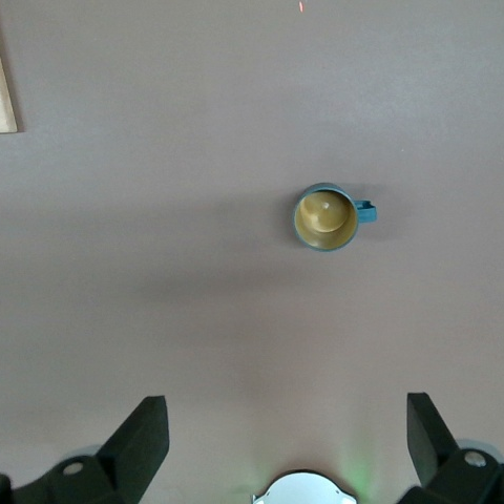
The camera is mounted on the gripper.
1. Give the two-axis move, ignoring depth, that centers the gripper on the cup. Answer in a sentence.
Aiming the tool tip at the cup without moving forward requires 3.3 cm to the right and 6.5 cm up.
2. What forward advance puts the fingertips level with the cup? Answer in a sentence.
The forward offset of the cup from the gripper's fingertips along the gripper's pointing direction is 43.6 cm.
